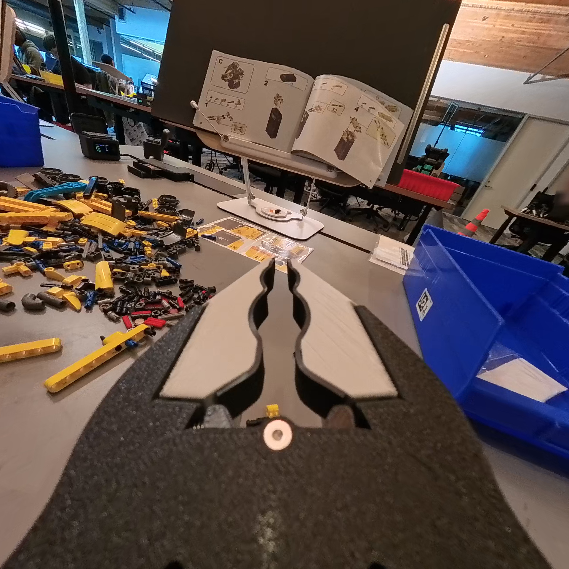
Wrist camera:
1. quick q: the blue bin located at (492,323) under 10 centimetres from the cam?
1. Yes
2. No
2.
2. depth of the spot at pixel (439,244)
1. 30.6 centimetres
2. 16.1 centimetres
1.
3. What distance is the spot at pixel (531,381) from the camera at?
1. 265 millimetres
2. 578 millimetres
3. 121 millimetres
1.
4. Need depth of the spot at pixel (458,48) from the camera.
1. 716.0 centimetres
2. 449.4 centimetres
2.
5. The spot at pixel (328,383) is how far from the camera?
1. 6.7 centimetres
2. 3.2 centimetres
1.
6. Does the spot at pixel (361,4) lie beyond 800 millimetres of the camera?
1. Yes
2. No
2.
